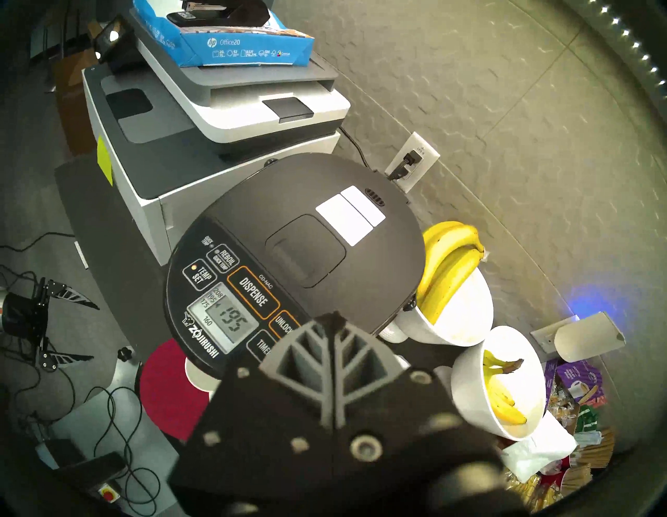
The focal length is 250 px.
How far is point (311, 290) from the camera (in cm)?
20.7
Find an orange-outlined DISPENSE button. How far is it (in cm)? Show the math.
Location: (244, 282)
Opposite edges: (234, 271), (272, 313)
Size in the image = sqrt((272 - 234)^2 + (313 - 271)^2) = 57 px
Actual size ≈ 4.4 cm
Distance from the camera = focal length * actual size / size in the image = 250 * 4.4 / 57 = 19.3 cm
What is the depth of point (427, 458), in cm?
4.6
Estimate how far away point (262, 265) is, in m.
0.202
